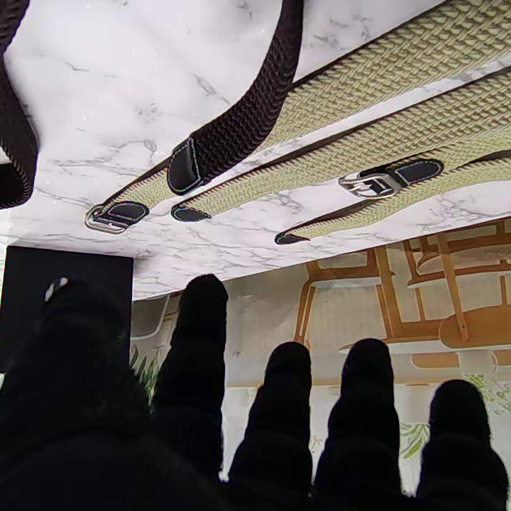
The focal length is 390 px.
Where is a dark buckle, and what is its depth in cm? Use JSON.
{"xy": [373, 187], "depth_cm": 32.1}
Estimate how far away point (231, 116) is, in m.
0.226
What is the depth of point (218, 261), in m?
0.546
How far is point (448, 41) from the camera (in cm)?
17.4
